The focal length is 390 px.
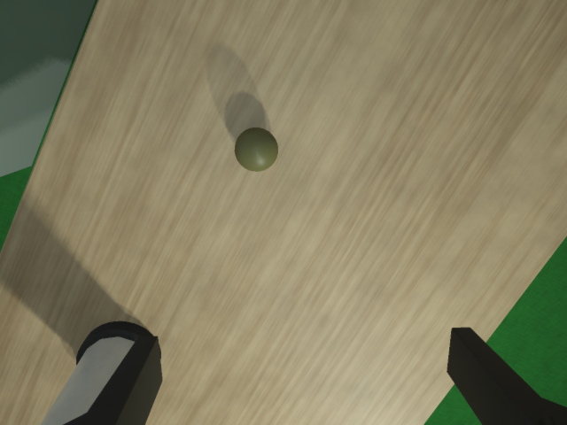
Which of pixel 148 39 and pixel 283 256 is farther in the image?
pixel 283 256

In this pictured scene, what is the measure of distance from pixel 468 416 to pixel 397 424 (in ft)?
4.684

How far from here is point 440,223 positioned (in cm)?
45.1

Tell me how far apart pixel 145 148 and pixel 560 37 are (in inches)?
17.16

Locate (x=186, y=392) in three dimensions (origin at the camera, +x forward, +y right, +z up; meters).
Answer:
(0.488, -0.120, -0.223)

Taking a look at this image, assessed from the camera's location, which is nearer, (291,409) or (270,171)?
(270,171)

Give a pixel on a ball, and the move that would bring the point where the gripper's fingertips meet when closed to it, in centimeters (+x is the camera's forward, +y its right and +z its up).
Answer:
[256, 149], offset (23.6, -3.2, 10.5)

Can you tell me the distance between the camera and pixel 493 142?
0.427 metres

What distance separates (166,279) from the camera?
0.440 m

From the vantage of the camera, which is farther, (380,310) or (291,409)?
(291,409)

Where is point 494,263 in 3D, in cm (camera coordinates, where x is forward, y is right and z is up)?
(47.3, 25.4, -6.1)

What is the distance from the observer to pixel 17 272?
1.386 feet

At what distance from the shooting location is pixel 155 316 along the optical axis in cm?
45.3

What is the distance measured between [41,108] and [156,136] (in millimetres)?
914

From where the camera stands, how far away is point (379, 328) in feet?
1.593

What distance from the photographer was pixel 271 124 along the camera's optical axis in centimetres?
40.1

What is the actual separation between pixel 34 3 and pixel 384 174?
0.864m

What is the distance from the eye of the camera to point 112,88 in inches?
14.85
